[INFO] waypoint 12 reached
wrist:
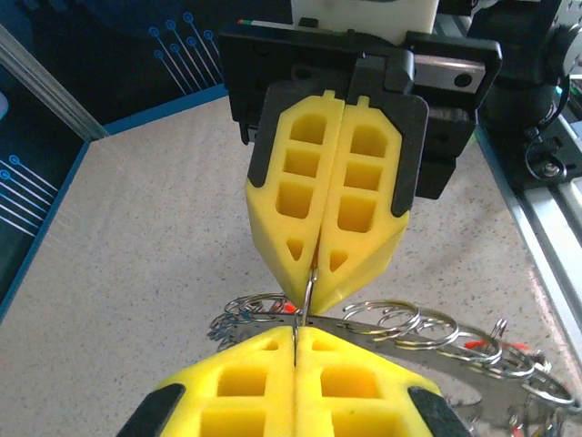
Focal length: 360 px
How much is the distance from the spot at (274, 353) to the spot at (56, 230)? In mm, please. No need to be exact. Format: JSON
{"estimate_mm": 682}

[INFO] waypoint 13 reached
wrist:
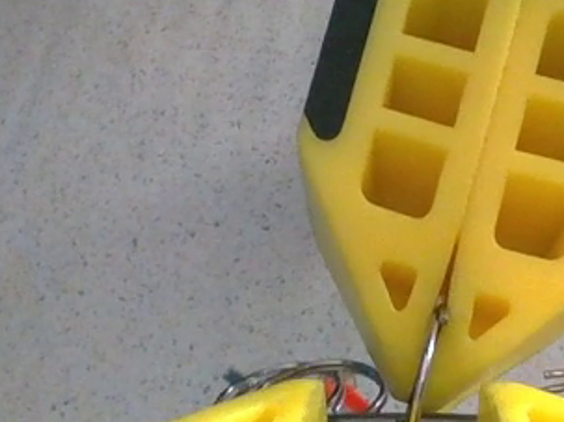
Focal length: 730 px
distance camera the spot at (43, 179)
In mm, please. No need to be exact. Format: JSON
{"estimate_mm": 565}

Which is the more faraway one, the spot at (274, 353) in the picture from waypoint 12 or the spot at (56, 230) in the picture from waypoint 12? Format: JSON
{"estimate": "spot at (56, 230) in the picture from waypoint 12"}

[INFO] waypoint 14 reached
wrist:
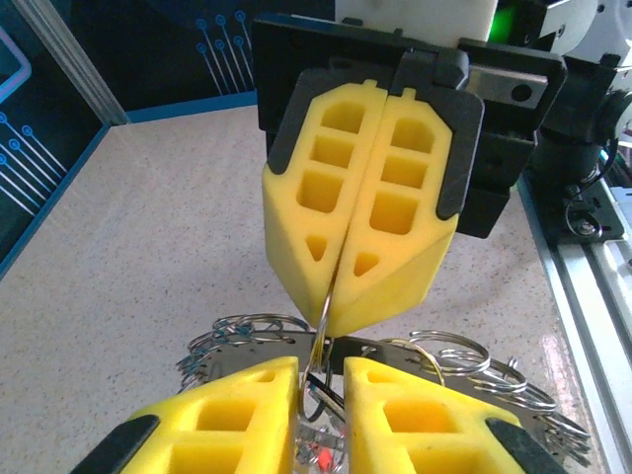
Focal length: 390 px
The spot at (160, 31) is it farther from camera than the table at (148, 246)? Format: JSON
{"estimate": true}

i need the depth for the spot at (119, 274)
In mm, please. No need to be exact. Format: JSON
{"estimate_mm": 502}

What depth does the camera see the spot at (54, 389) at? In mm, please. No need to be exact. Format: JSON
{"estimate_mm": 414}

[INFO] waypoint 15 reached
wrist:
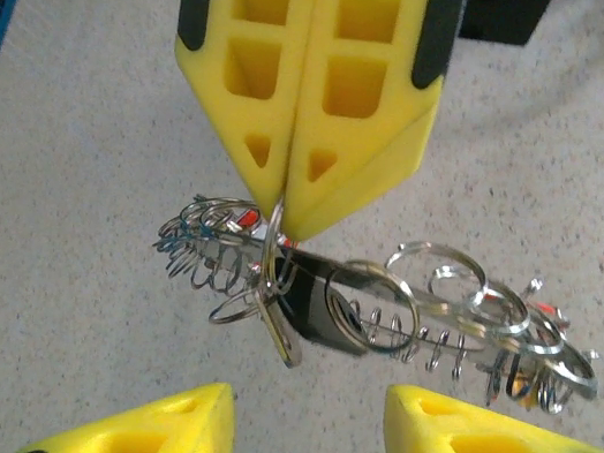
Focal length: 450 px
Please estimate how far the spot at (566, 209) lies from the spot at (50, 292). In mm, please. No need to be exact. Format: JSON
{"estimate_mm": 457}

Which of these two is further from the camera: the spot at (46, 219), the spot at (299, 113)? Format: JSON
{"estimate": "spot at (46, 219)"}

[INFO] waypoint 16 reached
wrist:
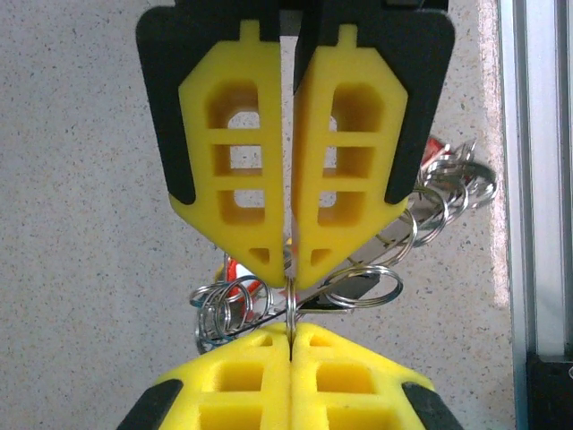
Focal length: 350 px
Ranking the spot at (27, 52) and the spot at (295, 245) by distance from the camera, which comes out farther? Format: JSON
{"estimate": "spot at (27, 52)"}

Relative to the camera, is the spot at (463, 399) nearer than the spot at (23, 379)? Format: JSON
{"estimate": true}

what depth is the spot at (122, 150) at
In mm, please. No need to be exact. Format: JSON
{"estimate_mm": 383}

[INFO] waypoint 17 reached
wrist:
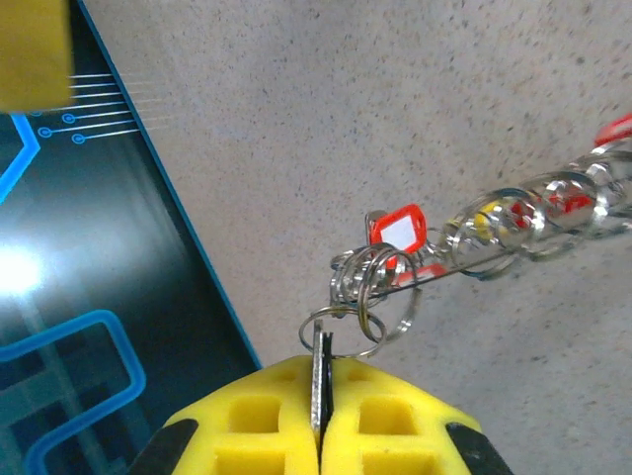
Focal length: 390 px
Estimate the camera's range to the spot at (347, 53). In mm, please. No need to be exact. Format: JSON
{"estimate_mm": 305}

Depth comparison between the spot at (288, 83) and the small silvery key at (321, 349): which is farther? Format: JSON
{"estimate": "spot at (288, 83)"}

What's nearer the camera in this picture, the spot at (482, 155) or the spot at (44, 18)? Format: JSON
{"estimate": "spot at (44, 18)"}

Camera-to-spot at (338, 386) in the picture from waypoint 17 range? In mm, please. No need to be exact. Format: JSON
{"estimate_mm": 74}

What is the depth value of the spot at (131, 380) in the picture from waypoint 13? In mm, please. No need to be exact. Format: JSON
{"estimate_mm": 449}

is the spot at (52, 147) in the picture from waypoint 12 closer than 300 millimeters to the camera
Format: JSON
{"estimate": false}

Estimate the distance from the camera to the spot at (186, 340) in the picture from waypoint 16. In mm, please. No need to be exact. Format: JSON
{"estimate_mm": 392}

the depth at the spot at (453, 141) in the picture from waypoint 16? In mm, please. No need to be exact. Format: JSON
{"estimate_mm": 306}

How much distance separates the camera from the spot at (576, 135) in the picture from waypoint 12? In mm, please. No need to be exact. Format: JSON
{"estimate_mm": 370}

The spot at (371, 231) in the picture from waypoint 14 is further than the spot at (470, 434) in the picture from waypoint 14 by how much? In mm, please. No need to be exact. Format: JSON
{"estimate_mm": 32}

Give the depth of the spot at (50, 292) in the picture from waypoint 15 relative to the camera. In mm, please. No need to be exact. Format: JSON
{"estimate_mm": 438}

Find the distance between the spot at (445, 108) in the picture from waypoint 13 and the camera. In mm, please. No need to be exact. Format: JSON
{"estimate_mm": 101}

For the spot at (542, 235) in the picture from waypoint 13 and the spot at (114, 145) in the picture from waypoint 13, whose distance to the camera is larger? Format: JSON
{"estimate": "spot at (114, 145) in the picture from waypoint 13"}

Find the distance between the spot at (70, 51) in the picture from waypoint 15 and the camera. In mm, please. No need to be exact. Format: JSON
{"estimate_mm": 548}

